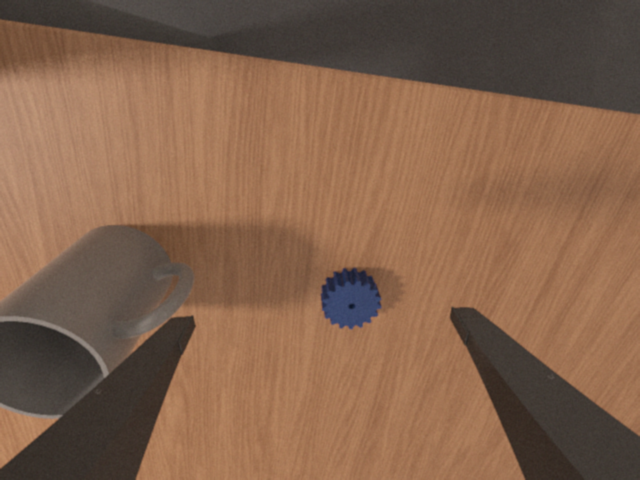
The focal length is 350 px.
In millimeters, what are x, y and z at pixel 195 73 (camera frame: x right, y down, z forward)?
(-81, -108, 225)

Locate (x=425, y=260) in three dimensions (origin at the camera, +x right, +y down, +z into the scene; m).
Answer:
(0.092, 0.018, 0.300)

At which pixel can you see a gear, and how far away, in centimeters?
(350,298), 28.7 centimeters

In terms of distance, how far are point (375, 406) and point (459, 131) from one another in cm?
29.7

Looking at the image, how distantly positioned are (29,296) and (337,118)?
0.212m

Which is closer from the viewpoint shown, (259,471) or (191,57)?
(191,57)

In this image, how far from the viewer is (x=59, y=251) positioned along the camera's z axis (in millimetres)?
277

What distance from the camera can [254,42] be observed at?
3.311 ft

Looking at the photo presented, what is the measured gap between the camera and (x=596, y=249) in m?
0.305

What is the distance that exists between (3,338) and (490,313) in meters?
0.376

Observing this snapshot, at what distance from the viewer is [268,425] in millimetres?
387

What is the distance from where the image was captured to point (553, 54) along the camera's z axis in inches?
42.05

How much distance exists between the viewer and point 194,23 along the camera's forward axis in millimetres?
980

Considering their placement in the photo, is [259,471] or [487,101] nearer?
[487,101]

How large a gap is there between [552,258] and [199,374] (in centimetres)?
35.0

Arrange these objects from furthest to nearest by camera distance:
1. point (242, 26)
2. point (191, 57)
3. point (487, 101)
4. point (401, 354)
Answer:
point (242, 26), point (401, 354), point (487, 101), point (191, 57)

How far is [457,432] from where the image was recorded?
41.2cm

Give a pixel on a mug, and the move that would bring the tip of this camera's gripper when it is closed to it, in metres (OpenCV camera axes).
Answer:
(86, 311), offset (-0.131, 0.008, 0.049)

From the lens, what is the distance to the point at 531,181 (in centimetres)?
27.2
